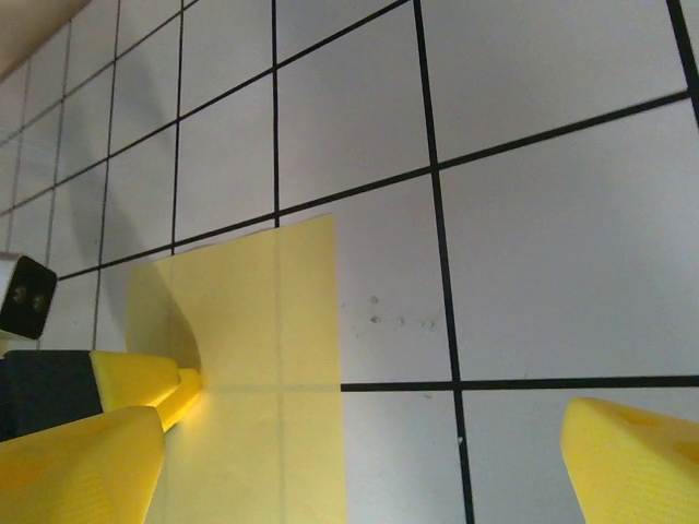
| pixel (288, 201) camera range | 25.3 centimeters |
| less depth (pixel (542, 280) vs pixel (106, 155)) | pixel (542, 280) |
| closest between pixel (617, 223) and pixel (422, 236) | pixel (617, 223) |
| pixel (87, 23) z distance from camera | 44.9 centimeters |
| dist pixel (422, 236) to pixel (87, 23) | 46.3 centimeters |
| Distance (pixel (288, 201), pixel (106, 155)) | 23.3 centimeters |
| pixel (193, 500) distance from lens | 25.9 centimeters |
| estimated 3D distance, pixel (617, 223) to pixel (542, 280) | 3.4 centimeters |
